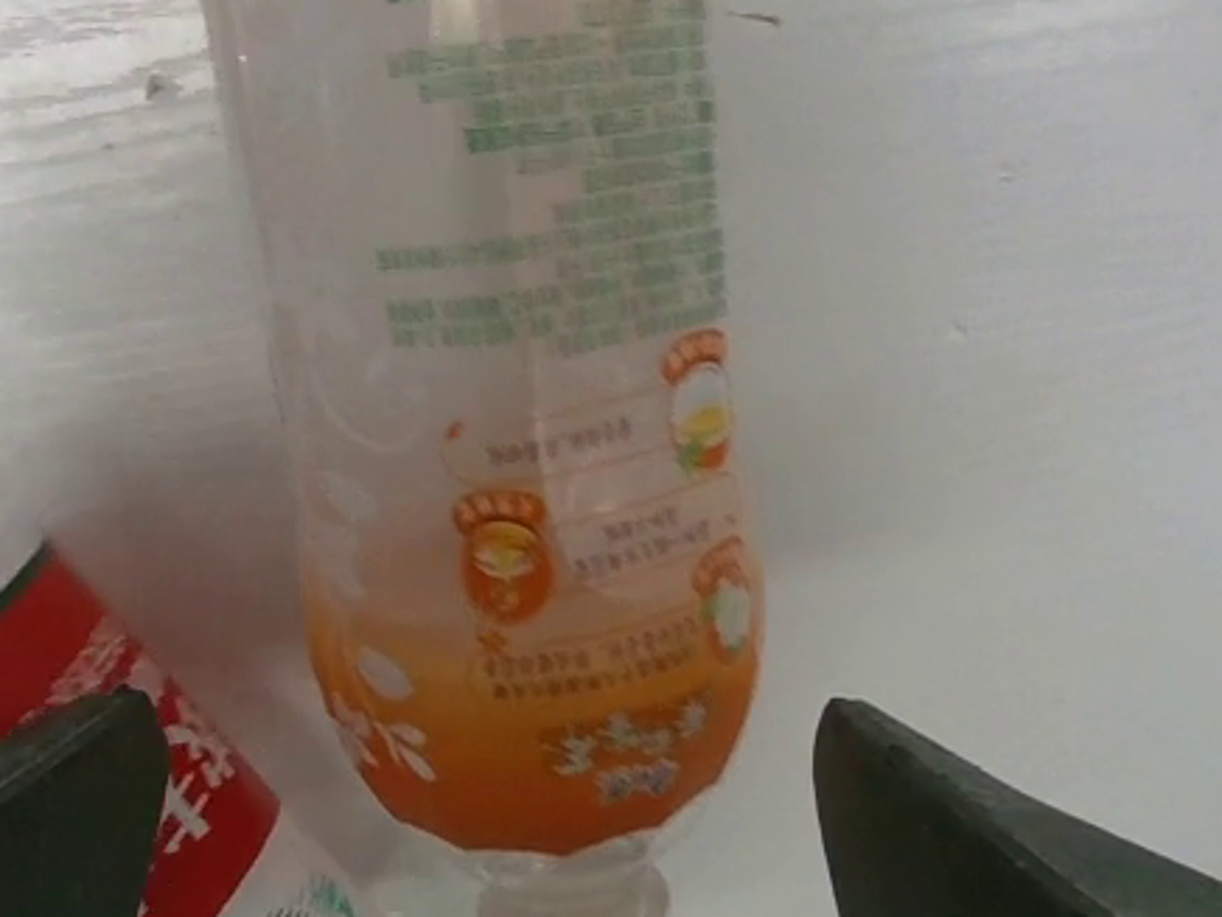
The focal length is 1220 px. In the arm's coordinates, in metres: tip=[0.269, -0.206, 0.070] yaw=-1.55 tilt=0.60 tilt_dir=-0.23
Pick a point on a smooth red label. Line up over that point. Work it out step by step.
Smooth red label: pixel (46, 649)
Going straight down, the gripper lands at: (482, 721)
Gap right in the image ~ -0.054 m
Gap up in the image ~ 0.007 m
Image right, in the arm's axes = (cos(yaw), sin(yaw)) = (cos(-1.55), sin(-1.55)) = (0.021, -1.000)
Image up, in the arm's axes = (-sin(yaw), cos(yaw)) = (1.000, 0.021)
Move = gap right * image right + gap up * image up = -0.054 * (0.021, -1.000) + 0.007 * (1.000, 0.021) = (0.006, 0.054) m
Goal = tip + move = (0.269, -0.206) + (0.006, 0.054) = (0.275, -0.152) m
Distance to move = sqrt(0.006**2 + 0.054**2) = 0.054 m
Lined up before the move (within 0.02 m)? 0.054 >= 0.02, so no
